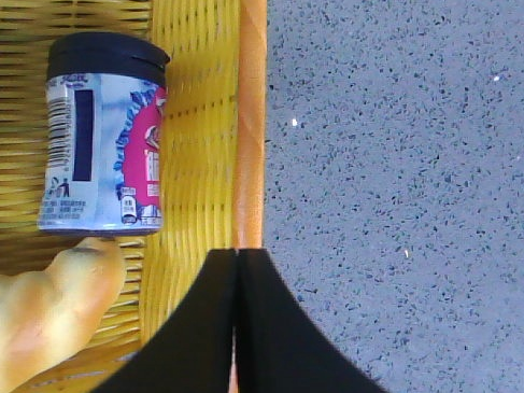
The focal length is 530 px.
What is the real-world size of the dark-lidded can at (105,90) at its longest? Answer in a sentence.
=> Physically, the dark-lidded can at (105,90) is about 3.1 inches in length.
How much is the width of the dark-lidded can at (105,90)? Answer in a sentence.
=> The dark-lidded can at (105,90) measures 1.7 inches across.
